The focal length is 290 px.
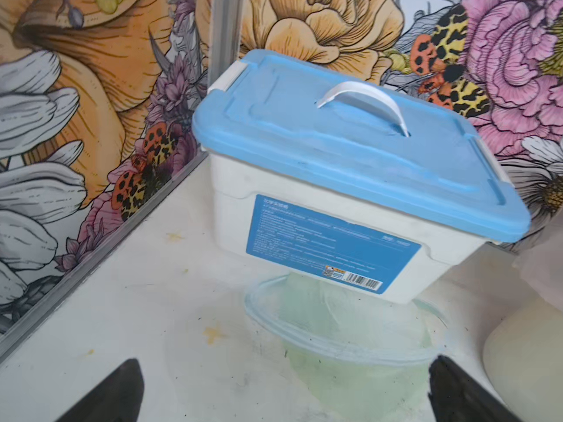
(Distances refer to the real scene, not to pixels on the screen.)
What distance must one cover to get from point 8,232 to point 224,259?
0.204m

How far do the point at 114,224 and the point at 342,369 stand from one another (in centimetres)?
34.6

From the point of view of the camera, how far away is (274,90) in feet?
1.076

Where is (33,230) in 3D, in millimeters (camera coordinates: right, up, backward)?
(-243, -18, -295)

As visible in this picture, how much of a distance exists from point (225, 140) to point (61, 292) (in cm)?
26.3

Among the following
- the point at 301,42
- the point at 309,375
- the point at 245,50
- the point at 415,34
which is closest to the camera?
the point at 309,375

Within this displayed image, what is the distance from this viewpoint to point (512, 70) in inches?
15.83

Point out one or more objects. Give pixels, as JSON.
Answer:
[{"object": "clear bowl", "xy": [347, 346]}]

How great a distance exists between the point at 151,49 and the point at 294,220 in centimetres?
26.1

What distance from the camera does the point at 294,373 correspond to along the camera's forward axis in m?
0.299

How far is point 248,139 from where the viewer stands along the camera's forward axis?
24.5cm

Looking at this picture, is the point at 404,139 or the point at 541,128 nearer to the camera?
the point at 404,139

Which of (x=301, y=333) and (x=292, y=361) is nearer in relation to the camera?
(x=292, y=361)

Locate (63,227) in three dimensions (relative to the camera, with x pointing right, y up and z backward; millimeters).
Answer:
(-239, -17, -330)

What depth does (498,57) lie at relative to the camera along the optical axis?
15.69 inches

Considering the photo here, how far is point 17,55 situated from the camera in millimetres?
223

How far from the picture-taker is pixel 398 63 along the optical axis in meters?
0.441

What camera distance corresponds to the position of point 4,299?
29.3cm
